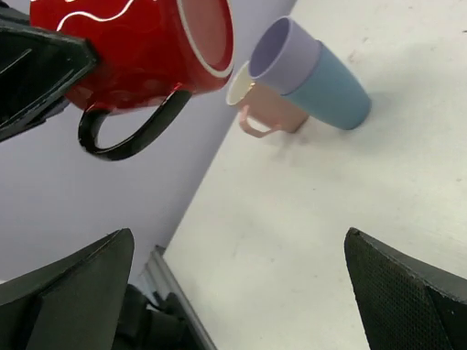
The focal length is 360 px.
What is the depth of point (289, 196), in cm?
51.3
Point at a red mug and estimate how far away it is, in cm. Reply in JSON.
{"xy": [154, 18], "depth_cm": 15.9}
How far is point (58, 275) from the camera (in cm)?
9.7
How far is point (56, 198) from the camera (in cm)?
72.5
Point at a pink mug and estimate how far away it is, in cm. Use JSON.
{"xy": [257, 103], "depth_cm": 51.6}
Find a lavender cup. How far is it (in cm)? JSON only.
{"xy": [286, 53], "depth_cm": 37.4}
